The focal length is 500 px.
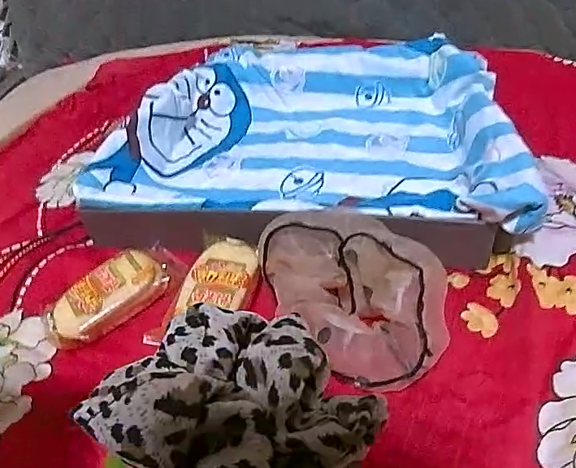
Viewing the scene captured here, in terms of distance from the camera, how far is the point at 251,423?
90 mm

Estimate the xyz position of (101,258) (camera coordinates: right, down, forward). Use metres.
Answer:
(-0.146, 0.016, 0.372)

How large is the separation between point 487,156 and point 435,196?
0.049 m

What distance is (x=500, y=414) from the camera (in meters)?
0.217

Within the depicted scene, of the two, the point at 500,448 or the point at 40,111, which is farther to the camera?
the point at 40,111

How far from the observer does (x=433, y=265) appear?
0.803 feet

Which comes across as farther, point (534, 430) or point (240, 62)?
point (240, 62)

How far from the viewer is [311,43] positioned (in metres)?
0.655

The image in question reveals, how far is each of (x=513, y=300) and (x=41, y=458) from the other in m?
0.291

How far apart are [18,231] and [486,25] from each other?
0.644 m

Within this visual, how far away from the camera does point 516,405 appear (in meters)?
0.219

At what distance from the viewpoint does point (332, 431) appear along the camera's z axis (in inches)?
3.58

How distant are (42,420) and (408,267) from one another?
0.757ft

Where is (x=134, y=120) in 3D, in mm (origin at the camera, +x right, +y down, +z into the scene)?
(-135, -106, 427)

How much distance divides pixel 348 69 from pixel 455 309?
0.293 metres

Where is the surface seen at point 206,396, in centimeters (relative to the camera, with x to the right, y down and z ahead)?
(-1.6, 3.2, 9.4)

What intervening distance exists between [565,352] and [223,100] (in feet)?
1.311

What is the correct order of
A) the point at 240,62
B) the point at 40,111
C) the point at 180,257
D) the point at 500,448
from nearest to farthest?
the point at 500,448 → the point at 180,257 → the point at 240,62 → the point at 40,111

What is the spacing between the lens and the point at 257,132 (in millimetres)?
478

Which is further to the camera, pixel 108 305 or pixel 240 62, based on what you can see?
pixel 240 62

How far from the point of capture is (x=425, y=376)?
0.244 meters

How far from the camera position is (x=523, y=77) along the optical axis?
495 millimetres

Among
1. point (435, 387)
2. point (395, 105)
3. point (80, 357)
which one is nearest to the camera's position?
point (435, 387)
